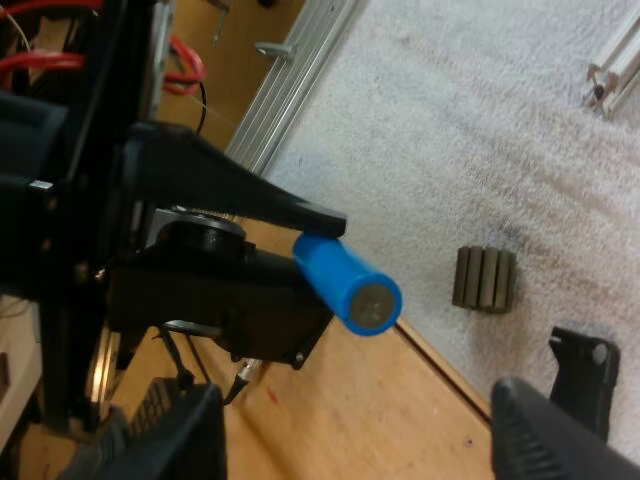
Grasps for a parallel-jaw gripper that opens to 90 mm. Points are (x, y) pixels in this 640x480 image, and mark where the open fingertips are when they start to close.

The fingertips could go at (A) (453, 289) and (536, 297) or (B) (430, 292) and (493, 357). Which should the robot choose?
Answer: A

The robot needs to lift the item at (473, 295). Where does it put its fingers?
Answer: [[446, 300], [543, 264]]

